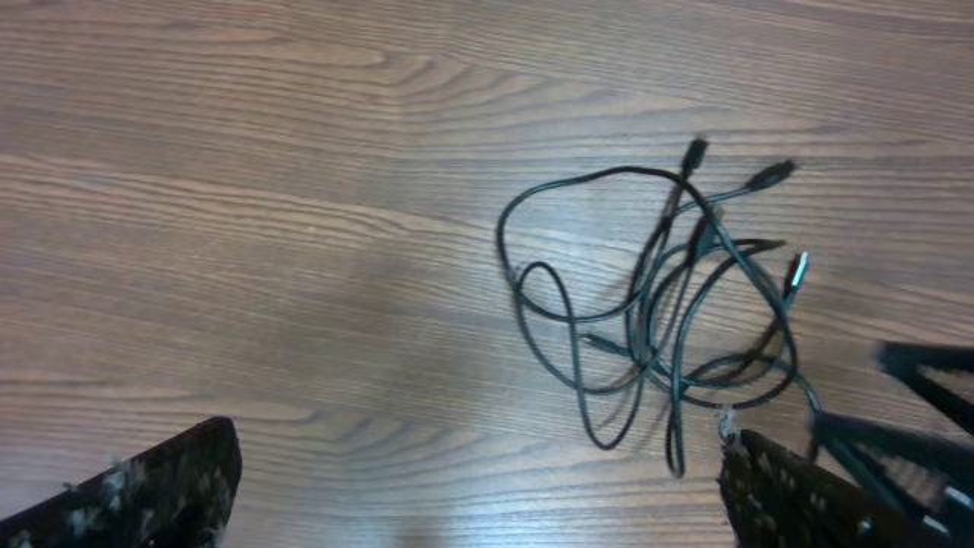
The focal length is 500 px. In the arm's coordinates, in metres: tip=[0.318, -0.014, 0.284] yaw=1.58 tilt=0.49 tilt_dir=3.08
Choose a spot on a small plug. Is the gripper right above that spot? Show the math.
Small plug: pixel (779, 169)
Where the gripper would land: (471, 329)
Error right in the picture ≈ 0.246 m
Error up in the picture ≈ 0.131 m
Picture right, in the arm's axes = (cos(yaw), sin(yaw)) = (cos(1.58), sin(1.58)) = (-0.009, 1.000)
Picture up, in the arm's axes = (-sin(yaw), cos(yaw)) = (-1.000, -0.009)
Move = error right × picture right + error up × picture up = 0.246 × (-0.009, 1.000) + 0.131 × (-1.000, -0.009) = (-0.133, 0.245) m
Target = tip + move = (0.318, -0.014) + (-0.133, 0.245) = (0.185, 0.231) m
Length of the move = √((-0.133)² + 0.245²) = 0.279 m
Lined up (within 0.02 m)? 0.279 ≥ 0.02, so no
